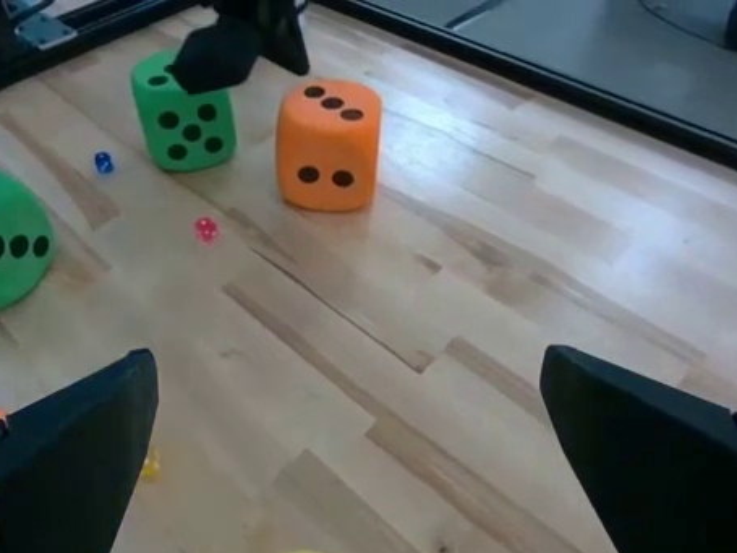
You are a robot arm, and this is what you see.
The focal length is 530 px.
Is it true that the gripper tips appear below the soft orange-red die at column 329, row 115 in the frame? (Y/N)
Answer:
Y.
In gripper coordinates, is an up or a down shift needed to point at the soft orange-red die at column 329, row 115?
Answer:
up
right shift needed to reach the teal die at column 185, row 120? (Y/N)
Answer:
N.
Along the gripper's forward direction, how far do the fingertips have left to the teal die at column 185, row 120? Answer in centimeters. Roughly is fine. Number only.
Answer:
38
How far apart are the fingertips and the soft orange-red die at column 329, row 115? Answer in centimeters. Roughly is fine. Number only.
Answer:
33
